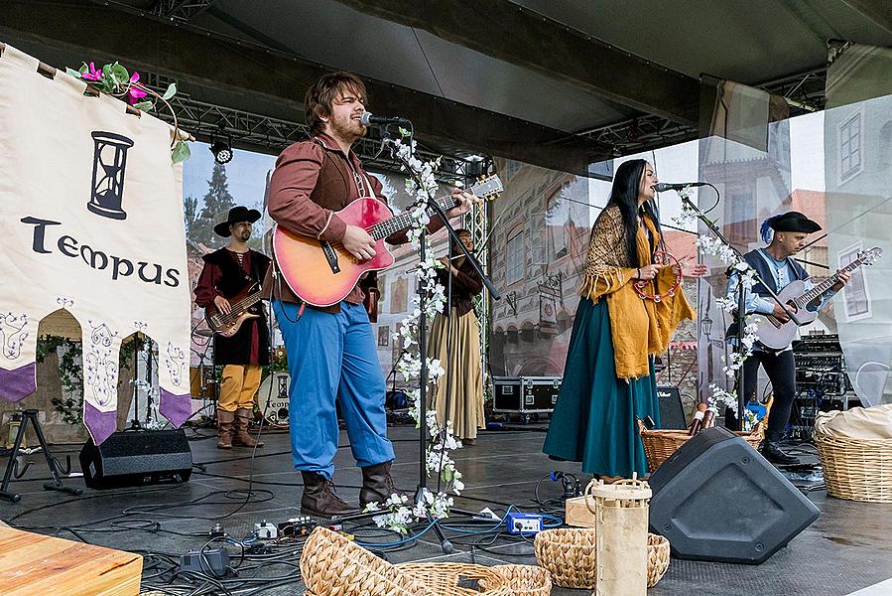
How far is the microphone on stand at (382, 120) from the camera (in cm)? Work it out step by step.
Edge pixels: (360, 120), (410, 121)
Real size ~ 18.2 cm
Size in the image = sqrt((410 - 360)**2 + (121 - 120)**2) = 50 px
Focal length ~ 780 px
Depth = focal length * real size / size in the image = 780 * 18.2 / 50 = 283.9 cm
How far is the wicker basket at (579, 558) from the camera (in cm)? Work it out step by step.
Edge pixels: (535, 558), (670, 558)
Real size ~ 37.6 cm
Size in the image = 670 - 535 = 135 px
Depth = focal length * real size / size in the image = 780 * 37.6 / 135 = 217.2 cm
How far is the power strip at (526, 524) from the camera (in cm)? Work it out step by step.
Edge pixels: (505, 522), (543, 524)
Real size ~ 14.0 cm
Size in the image = sqrt((543 - 505)**2 + (524 - 522)**2) = 38 px
Depth = focal length * real size / size in the image = 780 * 14.0 / 38 = 287.4 cm
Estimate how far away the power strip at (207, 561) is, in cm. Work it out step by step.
Edge pixels: (180, 566), (230, 561)
Real size ~ 14.2 cm
Size in the image = sqrt((230 - 180)**2 + (566 - 561)**2) = 50 px
Depth = focal length * real size / size in the image = 780 * 14.2 / 50 = 221.5 cm
